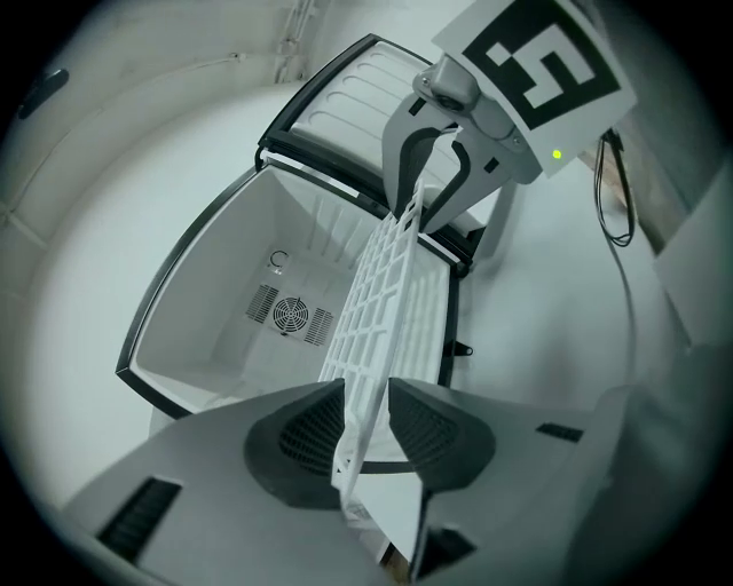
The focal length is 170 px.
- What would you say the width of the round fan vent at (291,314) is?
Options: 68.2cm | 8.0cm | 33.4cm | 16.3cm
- 8.0cm
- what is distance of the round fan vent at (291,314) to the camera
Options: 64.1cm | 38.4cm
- 38.4cm
